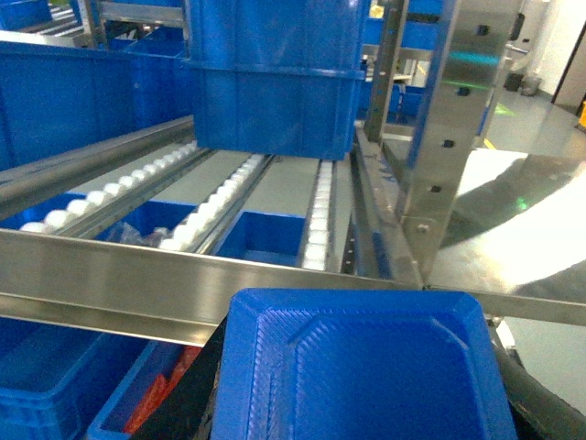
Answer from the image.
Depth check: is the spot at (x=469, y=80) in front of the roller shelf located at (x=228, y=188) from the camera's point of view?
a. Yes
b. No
a

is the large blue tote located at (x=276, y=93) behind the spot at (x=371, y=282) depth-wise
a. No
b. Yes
b

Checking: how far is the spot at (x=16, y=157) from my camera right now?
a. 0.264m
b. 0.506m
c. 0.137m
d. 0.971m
b

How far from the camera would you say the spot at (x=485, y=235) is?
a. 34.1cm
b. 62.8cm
b

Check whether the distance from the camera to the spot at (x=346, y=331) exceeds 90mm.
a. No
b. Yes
a

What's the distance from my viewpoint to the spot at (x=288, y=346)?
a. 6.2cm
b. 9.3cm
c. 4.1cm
a

